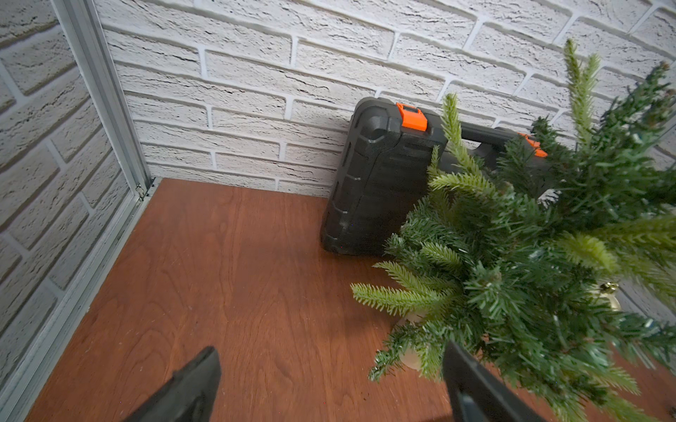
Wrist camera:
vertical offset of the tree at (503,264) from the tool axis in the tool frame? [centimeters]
Down by 5.5cm
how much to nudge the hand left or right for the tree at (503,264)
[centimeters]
Right by 16.7cm
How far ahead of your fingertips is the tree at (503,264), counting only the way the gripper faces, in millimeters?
124mm
